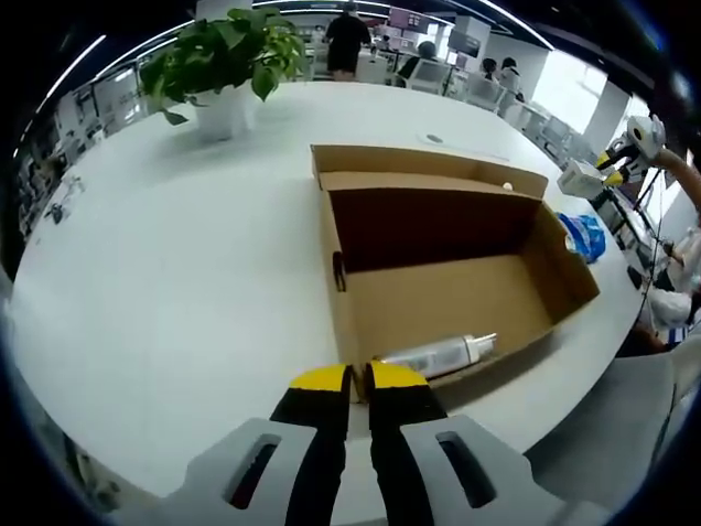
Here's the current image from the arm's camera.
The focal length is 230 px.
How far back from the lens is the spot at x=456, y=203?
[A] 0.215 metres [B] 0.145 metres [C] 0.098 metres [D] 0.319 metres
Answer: A
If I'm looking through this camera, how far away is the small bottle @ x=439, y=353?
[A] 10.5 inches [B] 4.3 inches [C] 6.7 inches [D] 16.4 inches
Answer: C
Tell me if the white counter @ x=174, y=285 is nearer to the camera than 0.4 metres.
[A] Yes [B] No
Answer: A
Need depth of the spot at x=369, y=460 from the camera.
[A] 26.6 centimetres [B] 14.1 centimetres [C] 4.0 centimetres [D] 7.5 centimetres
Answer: B
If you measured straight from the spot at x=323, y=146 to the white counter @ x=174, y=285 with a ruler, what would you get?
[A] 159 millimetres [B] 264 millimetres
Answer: B
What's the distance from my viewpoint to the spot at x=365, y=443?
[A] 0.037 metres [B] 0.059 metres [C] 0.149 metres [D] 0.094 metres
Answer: C
